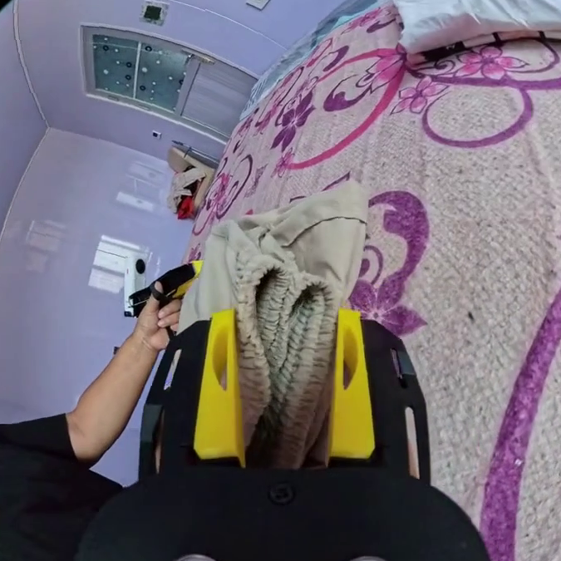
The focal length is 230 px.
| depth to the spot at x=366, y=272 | 17.6 cm. |
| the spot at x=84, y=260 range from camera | 215.3 cm. |
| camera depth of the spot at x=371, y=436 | 5.5 cm. |
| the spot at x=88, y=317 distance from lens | 214.8 cm. |
